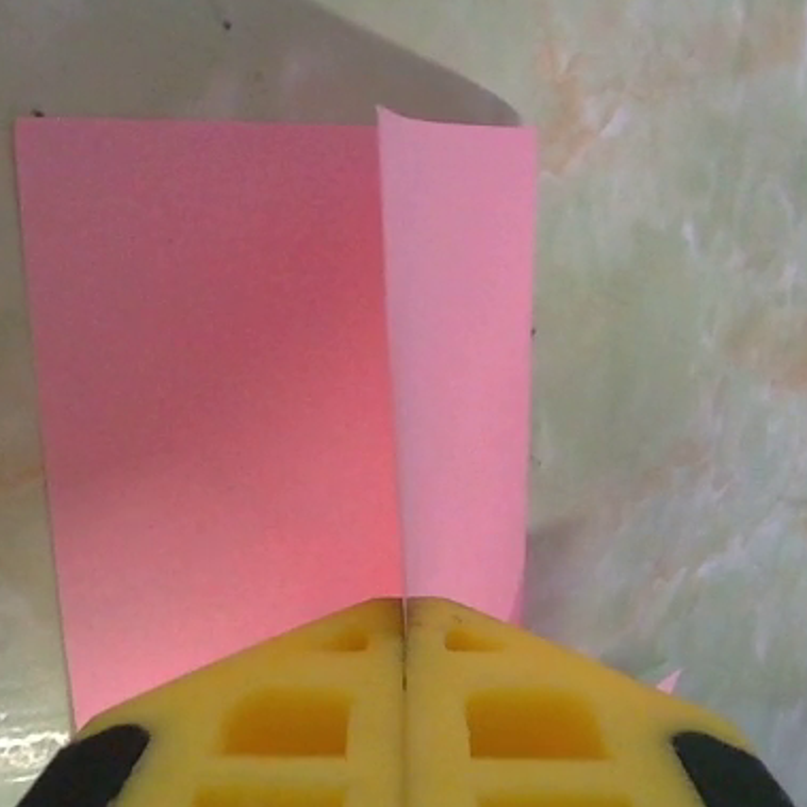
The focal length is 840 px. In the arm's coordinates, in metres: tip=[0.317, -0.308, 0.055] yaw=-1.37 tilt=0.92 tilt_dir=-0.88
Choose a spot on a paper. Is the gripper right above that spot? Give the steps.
Paper: at (260, 469)
Where the gripper would land: (207, 512)
Error right in the picture ≈ 0.009 m
Error up in the picture ≈ 0.004 m
Picture right, in the arm's axes = (cos(yaw), sin(yaw)) = (cos(-1.37), sin(-1.37)) = (0.199, -0.980)
Picture up, in the arm's axes = (-sin(yaw), cos(yaw)) = (0.980, 0.199)
Move = error right × picture right + error up × picture up = 0.009 × (0.199, -0.980) + 0.004 × (0.980, 0.199) = (0.006, -0.008) m
New position = tip + move = (0.317, -0.308) + (0.006, -0.008) = (0.323, -0.316) m
Length of the move = √(0.006² + (-0.008)²) = 0.010 m
Lined up (within 0.02 m)? 0.010 < 0.02, so yes
